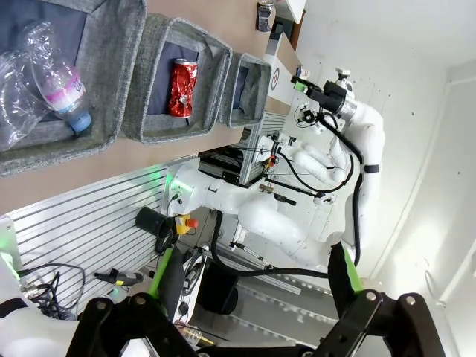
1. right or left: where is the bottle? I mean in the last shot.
Left.
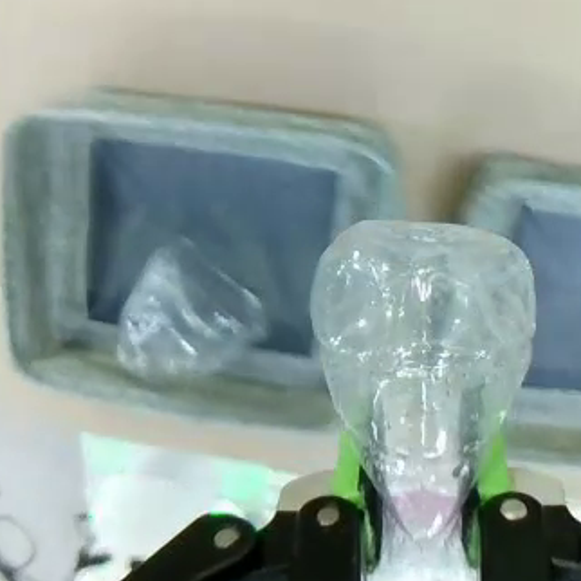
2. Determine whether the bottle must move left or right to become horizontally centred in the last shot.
Left.
